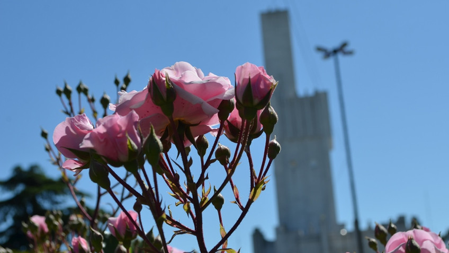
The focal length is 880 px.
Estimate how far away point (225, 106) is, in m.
0.555
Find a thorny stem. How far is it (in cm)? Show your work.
Location: (232, 164)
Edges: (204, 209), (248, 124)
Span in pixels = sqrt((248 - 204)**2 + (209 - 124)**2) = 96 px
Physical span ~ 6.0 cm
Depth = focal length * physical span / span in pixels = 880 * 6.0 / 96 = 55.0 cm
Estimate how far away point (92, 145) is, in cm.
50.2
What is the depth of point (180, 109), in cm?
54.4
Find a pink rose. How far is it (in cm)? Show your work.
Location: (186, 100)
Edges: (111, 108), (232, 90)
Span in pixels = sqrt((232 - 111)**2 + (108 - 90)**2) = 122 px
Physical span ~ 7.5 cm
Depth = focal length * physical span / span in pixels = 880 * 7.5 / 122 = 54.1 cm
